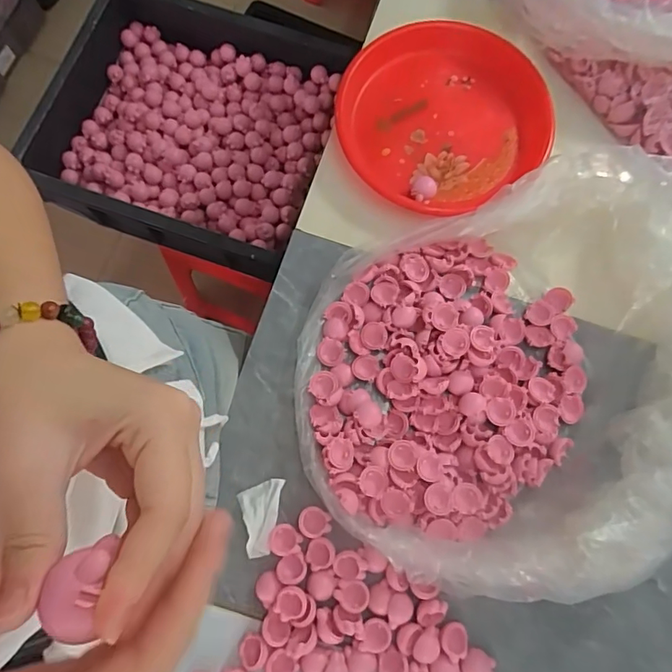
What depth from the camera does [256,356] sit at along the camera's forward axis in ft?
1.82

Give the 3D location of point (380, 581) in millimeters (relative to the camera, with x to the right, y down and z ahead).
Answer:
(45, 244, 490)

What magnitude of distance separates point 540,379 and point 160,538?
18.30 inches

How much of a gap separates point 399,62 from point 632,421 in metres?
0.50

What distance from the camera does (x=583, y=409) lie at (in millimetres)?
538

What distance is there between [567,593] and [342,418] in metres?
0.26

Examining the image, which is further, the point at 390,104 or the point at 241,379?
the point at 390,104

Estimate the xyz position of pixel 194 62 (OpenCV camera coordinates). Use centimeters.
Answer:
(-25.6, -49.5, 89.2)

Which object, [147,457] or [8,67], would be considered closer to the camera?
[147,457]

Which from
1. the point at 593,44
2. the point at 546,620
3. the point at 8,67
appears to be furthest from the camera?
the point at 8,67

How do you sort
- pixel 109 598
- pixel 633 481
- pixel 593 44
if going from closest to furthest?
pixel 109 598 < pixel 633 481 < pixel 593 44

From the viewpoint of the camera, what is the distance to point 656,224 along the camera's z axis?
0.51m

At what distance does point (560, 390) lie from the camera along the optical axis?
532mm

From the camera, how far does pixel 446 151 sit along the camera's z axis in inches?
23.93

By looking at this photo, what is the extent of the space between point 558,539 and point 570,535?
0.01m

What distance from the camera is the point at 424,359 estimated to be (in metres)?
0.53

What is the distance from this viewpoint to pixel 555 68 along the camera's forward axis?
2.107 feet

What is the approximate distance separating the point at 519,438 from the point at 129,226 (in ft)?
2.27

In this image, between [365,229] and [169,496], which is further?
[365,229]

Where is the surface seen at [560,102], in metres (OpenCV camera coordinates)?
(0.294, -0.305, 0.645)

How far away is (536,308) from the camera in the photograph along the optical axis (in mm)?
564

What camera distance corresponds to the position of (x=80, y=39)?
806 millimetres

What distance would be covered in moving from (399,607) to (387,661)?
5.0 cm
